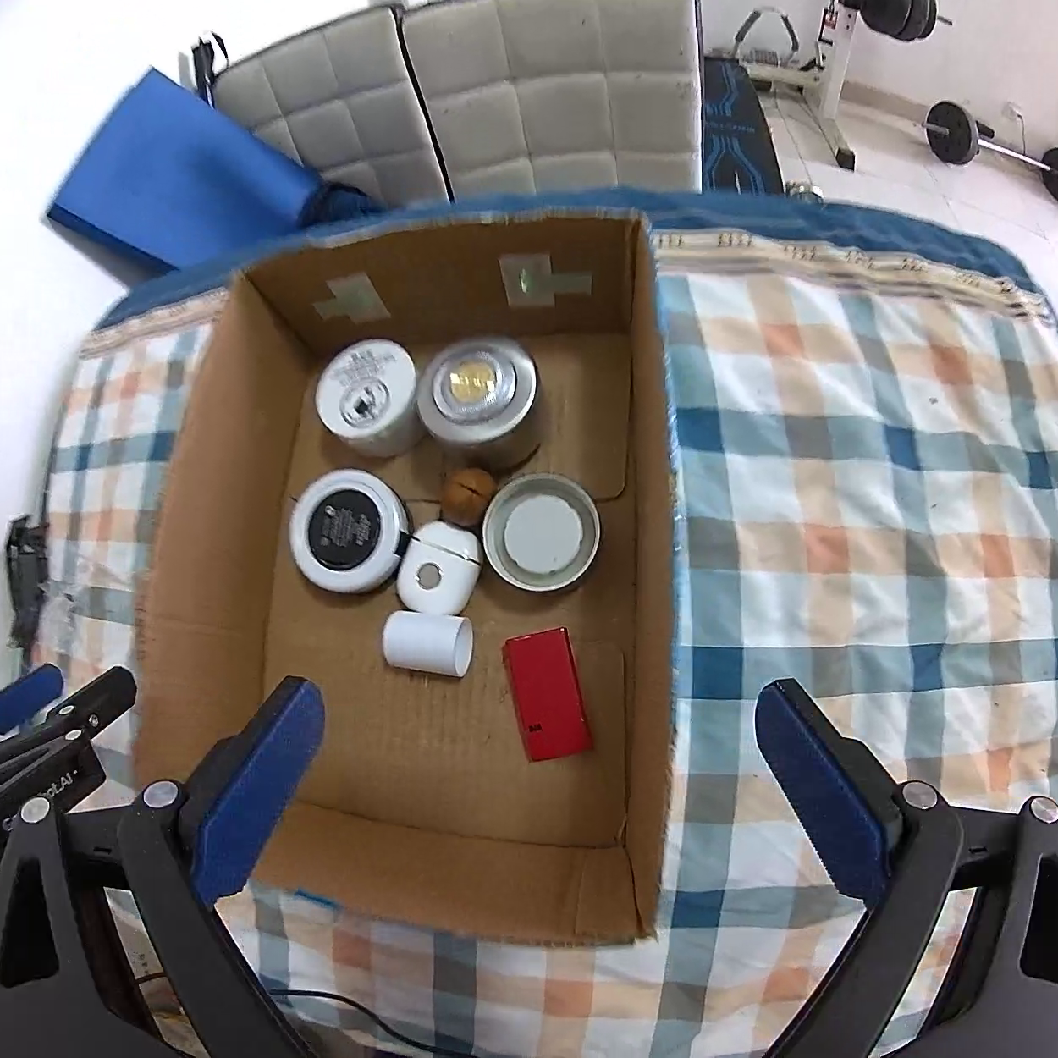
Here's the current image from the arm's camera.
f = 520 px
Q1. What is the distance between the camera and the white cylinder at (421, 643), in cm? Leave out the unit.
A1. 27.6

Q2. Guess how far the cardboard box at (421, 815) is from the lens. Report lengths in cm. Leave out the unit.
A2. 27.8

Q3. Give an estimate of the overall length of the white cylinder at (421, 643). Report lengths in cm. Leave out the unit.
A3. 5.2

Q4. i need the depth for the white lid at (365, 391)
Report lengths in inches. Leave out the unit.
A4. 12.1

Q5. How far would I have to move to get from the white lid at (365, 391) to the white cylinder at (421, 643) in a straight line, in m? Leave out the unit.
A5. 0.160

